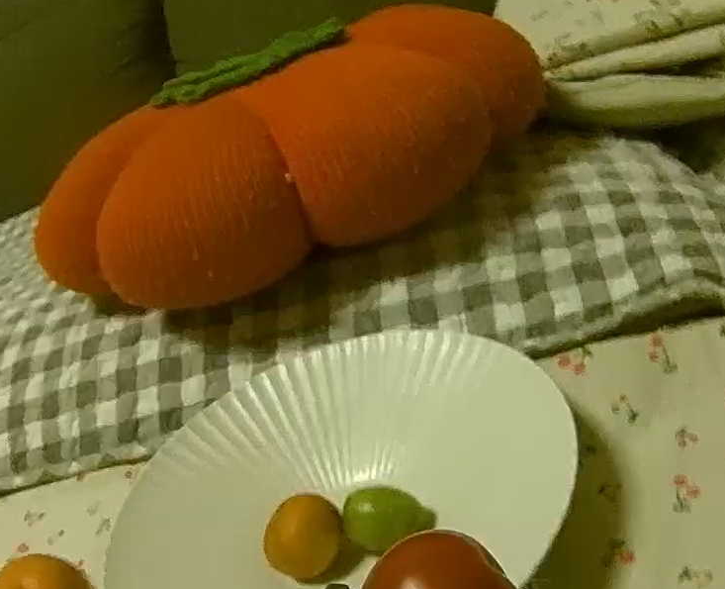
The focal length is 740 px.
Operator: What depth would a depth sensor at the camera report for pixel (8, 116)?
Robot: 94 cm
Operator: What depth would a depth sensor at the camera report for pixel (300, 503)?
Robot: 30 cm
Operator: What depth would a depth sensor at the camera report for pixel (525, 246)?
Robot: 41 cm
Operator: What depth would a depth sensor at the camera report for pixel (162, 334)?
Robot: 45 cm
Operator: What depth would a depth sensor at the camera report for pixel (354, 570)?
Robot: 30 cm
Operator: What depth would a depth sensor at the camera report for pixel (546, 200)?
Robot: 44 cm
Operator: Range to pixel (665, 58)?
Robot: 48 cm
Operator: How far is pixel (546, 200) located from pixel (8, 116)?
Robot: 81 cm
